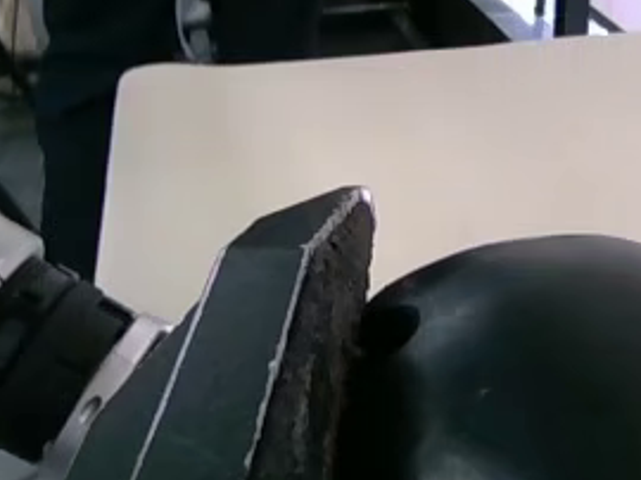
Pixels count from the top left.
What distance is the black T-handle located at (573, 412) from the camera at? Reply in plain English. The black T-handle located at (573, 412) appears at a camera distance of 71 millimetres.
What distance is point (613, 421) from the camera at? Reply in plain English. Point (613, 421) appears at a camera distance of 70 millimetres.
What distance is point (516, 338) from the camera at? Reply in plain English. Point (516, 338) appears at a camera distance of 77 millimetres.
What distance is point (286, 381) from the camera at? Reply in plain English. Point (286, 381) appears at a camera distance of 69 millimetres.
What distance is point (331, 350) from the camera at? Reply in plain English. Point (331, 350) appears at a camera distance of 80 millimetres.
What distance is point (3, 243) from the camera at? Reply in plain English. Point (3, 243) appears at a camera distance of 334 millimetres.
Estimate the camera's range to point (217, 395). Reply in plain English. In this image, the depth of point (217, 395) is roughly 66 millimetres.
